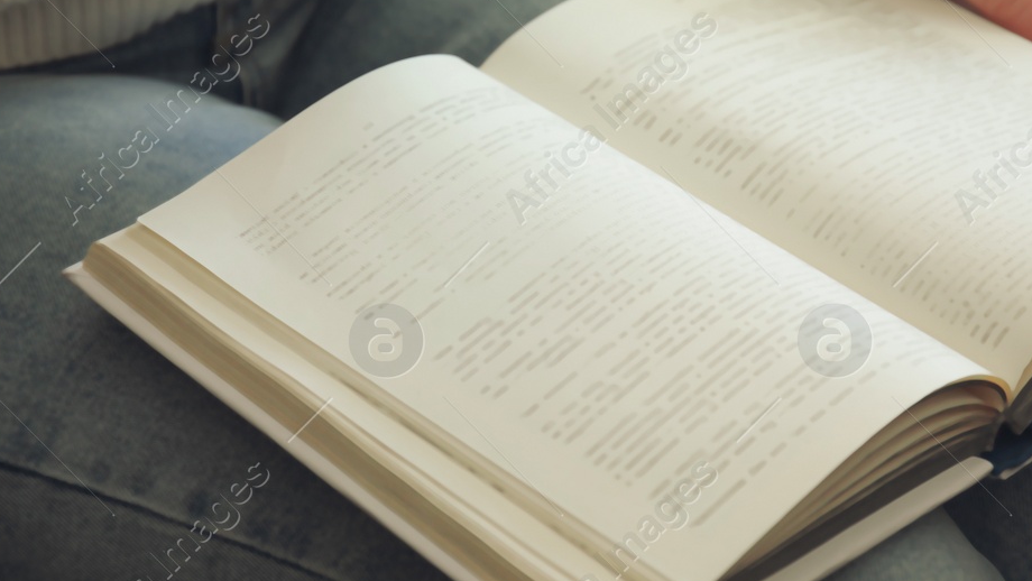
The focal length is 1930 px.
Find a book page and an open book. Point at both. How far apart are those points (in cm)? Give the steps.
Book page: at (556, 314), depth ≈ 46.0 cm
Open book: at (707, 280), depth ≈ 46.8 cm
Gap in the image plane ≈ 3.7 cm
Depth gap = 46.8 − 46.0 = 0.8 cm
Straight-line distance = √(gap in the image plane² + depth gap²) = √(3.7² + 0.8²) = 3.8 cm
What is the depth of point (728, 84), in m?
0.55
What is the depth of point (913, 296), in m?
0.49
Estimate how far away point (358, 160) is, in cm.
50.7
